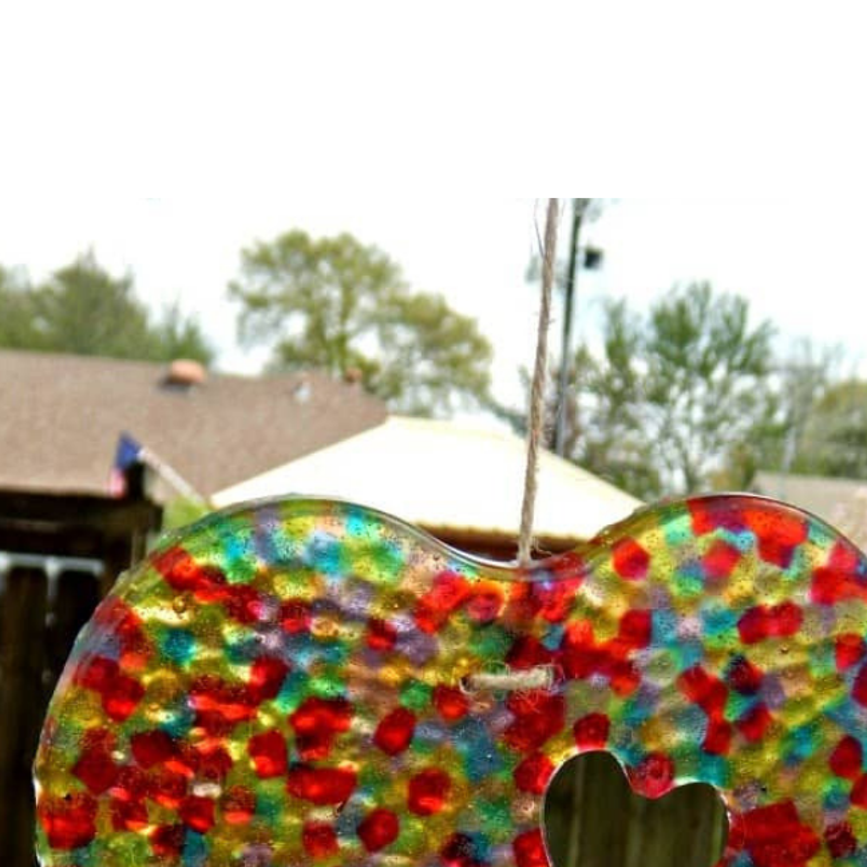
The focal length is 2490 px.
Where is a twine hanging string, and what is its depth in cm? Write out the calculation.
Pixel: (530, 464)
Endpoints: (507, 689), (557, 200)
Span in pixels = √((557 − 507)² + (689 − 200)²) = 492 px
Actual span ≈ 11.9 cm
Distance from the camera = focal length × actual span ÷ span in pixels = 2490 × 11.9 ÷ 492 = 60.2 cm
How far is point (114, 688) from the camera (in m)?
0.59
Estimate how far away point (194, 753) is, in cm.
59.7
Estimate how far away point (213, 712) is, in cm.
59.6
